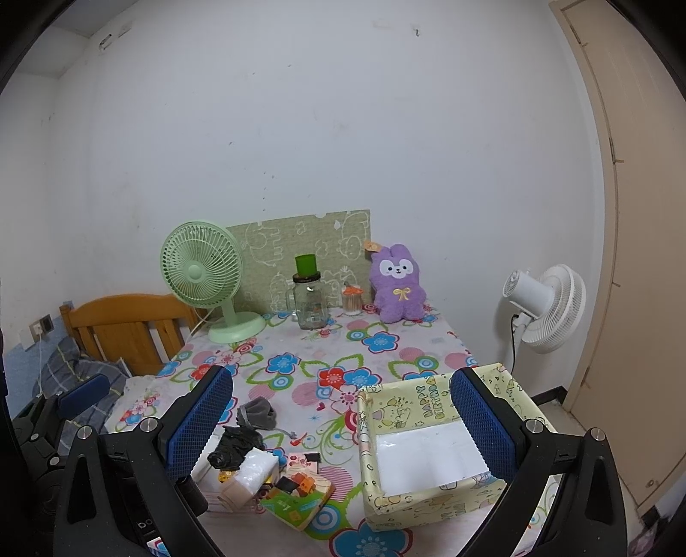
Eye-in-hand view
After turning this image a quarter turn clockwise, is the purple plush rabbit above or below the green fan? Below.
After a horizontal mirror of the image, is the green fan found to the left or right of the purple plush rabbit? Right.
